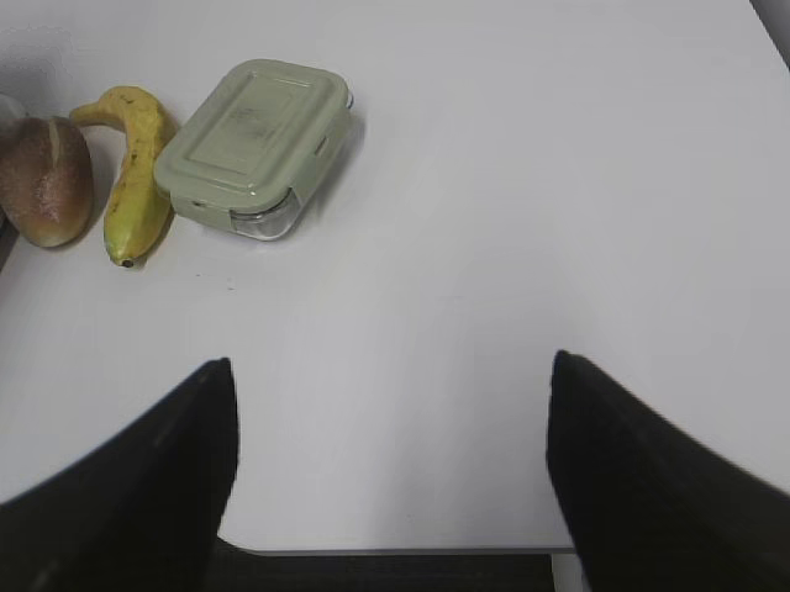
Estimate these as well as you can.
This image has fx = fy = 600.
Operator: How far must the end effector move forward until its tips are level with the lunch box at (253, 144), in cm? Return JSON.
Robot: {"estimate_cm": 31}
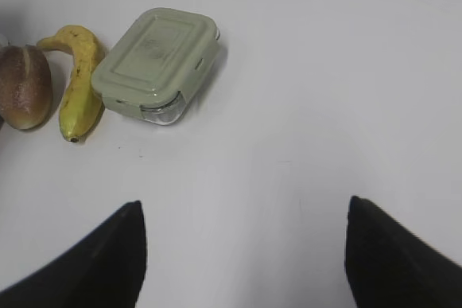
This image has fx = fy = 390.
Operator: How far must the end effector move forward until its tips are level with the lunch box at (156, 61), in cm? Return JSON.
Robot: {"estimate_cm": 31}
